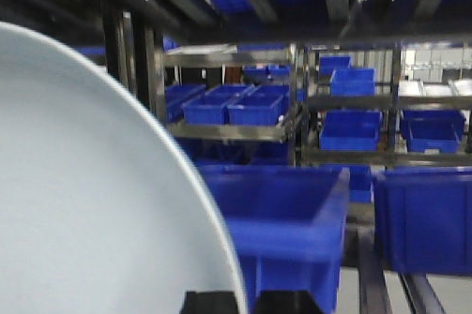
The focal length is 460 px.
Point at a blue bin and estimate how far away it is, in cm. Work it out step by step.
Pixel: (446, 220)
Edges: (458, 169), (461, 274)
Size in the image = √((461 − 458)² + (274 − 169)²) = 105 px
Real size ≈ 18.6 cm
Distance from the camera = focal length × real size ÷ size in the image = 460 × 18.6 ÷ 105 = 81.5 cm
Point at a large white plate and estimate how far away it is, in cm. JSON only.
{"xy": [83, 225], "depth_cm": 16.5}
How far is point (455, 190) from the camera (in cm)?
79.1
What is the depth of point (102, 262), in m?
0.164
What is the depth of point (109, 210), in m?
0.161
